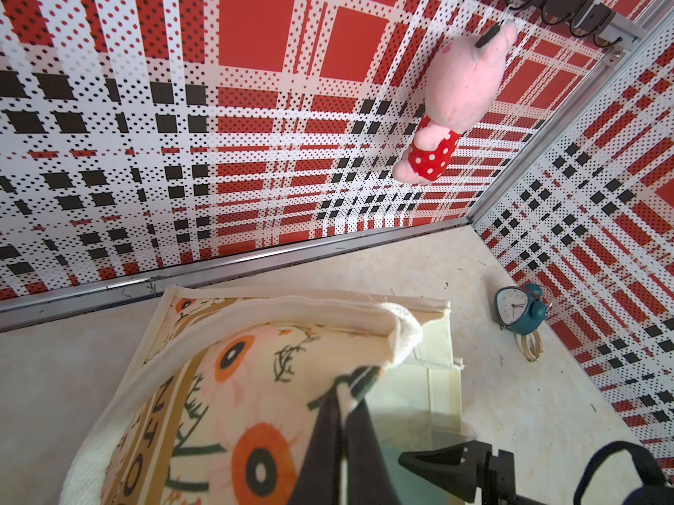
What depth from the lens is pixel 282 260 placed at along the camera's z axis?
1.829 feet

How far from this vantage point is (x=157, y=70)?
27.0cm

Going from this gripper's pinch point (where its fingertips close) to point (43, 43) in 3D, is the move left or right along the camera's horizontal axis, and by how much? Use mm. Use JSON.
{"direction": "left", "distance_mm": 230}

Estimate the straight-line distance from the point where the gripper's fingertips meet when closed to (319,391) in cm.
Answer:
1.2

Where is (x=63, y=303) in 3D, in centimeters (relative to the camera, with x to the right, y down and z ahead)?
(-38.8, 6.7, 41.0)

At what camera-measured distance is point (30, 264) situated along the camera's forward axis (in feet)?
1.241

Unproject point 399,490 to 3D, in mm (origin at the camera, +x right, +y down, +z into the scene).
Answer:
(64, 228, 292)

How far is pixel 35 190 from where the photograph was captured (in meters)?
0.308

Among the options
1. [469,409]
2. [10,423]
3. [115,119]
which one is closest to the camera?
[115,119]

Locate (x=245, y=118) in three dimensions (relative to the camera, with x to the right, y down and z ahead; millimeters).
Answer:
(-112, -154, 347)

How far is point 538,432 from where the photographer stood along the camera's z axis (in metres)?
0.509

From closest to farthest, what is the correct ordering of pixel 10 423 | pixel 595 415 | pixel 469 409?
pixel 10 423, pixel 469 409, pixel 595 415

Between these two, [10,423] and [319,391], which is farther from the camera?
[10,423]

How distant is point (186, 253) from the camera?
496 mm

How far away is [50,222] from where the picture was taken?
13.61 inches

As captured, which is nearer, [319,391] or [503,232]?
[319,391]

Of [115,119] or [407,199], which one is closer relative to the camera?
[115,119]

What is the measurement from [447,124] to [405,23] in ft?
0.396

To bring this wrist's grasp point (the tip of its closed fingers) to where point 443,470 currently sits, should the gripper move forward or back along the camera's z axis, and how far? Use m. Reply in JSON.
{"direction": "forward", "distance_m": 0.163}

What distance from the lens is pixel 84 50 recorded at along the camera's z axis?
23.7 cm

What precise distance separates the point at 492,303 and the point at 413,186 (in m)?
0.312

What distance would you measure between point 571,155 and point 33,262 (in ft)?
3.267

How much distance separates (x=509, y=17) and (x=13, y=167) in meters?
0.609

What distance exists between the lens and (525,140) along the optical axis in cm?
67.7

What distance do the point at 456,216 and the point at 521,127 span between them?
0.883 feet

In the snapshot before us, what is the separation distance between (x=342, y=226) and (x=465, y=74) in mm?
386

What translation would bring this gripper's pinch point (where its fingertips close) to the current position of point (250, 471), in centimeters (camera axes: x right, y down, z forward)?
(-3.3, 2.5, 0.8)
